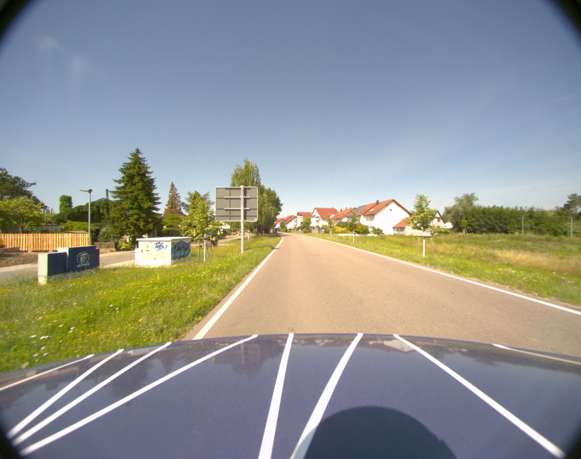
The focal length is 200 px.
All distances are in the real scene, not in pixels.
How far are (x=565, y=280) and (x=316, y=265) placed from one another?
1893 cm

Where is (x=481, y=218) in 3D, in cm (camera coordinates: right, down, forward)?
(5613, -390, 6022)

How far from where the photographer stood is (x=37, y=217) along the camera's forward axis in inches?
943

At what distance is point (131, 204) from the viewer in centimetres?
2675

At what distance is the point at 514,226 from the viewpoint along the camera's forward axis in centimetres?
5524

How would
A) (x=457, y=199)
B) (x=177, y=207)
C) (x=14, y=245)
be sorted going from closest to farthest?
(x=14, y=245) < (x=177, y=207) < (x=457, y=199)

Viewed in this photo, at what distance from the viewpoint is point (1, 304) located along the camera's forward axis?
568cm

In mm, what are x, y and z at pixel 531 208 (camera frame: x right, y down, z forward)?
(67235, -6343, 57118)

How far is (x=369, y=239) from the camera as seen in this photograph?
46231mm

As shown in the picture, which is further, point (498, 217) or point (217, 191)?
point (498, 217)

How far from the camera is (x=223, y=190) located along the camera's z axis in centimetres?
1455

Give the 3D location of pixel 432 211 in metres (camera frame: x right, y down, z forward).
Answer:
(8.82, -1.28, 12.76)

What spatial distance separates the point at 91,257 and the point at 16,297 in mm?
4240

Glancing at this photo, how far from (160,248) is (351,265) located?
12823mm

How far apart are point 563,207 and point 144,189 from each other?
13108 centimetres

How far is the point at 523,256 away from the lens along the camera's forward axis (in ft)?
75.6

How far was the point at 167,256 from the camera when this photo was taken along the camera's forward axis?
46.6ft

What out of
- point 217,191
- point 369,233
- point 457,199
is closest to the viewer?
point 217,191

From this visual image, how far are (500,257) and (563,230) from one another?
2284 inches

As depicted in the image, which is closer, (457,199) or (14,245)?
(14,245)

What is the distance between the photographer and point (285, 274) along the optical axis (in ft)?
25.2

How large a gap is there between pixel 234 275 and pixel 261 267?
1757 mm

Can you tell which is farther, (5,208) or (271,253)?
(5,208)
